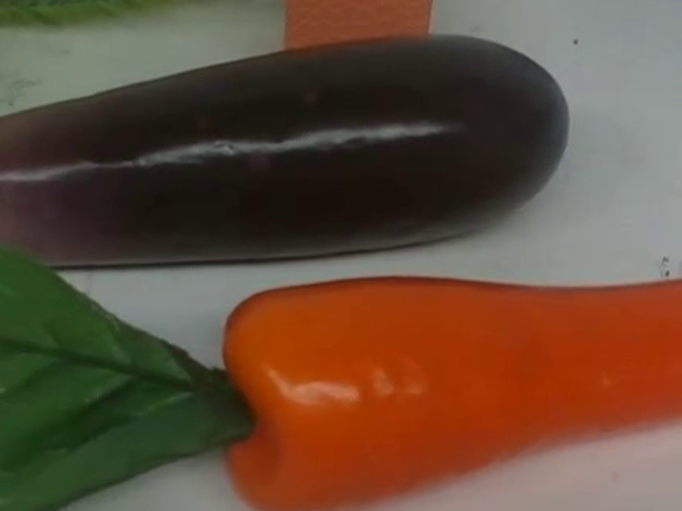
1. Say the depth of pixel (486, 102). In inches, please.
~11.8 inches.
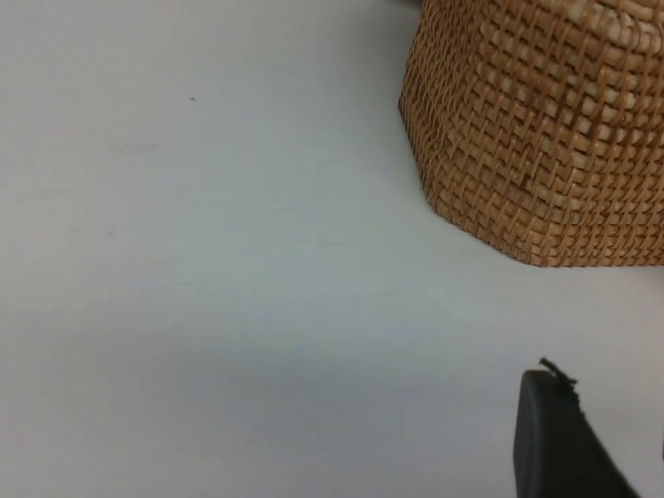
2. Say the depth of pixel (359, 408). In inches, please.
~8.9 inches.
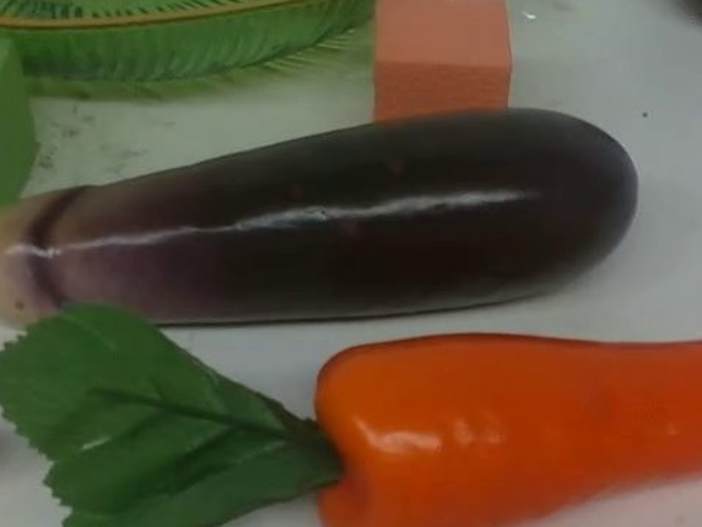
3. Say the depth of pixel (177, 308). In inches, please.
~11.7 inches.
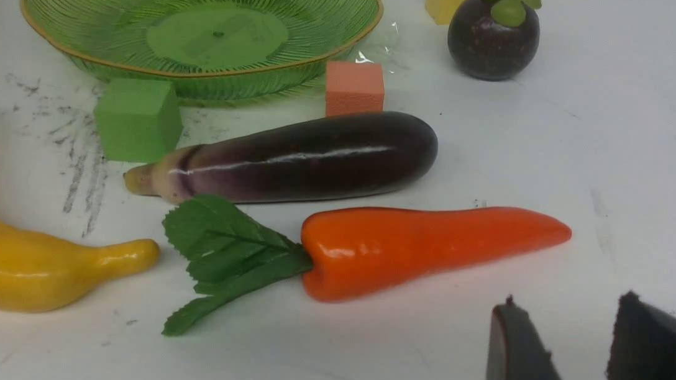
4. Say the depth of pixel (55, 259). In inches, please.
~9.5 inches.
